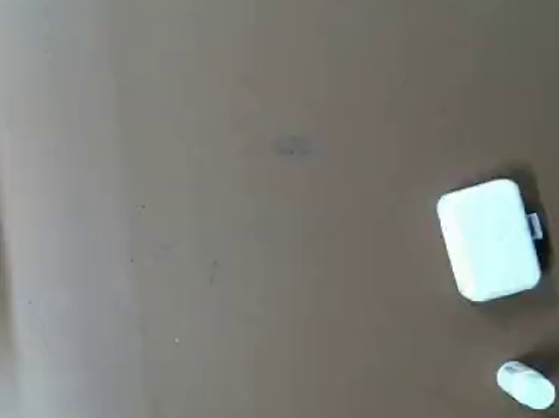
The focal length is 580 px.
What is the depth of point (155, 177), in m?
0.590
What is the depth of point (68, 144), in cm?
59.2
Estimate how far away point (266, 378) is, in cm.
59.2
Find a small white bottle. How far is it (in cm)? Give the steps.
Position in the image: (525, 384)
Edges: (501, 368), (552, 402)
Size in pixels = sqrt((552 - 501)^2 + (402 - 368)^2) = 61 px
Physical size: about 5.8 cm
Distance from the camera = focal length * physical size / size in pixels = 580 * 5.8 / 61 = 55.1 cm
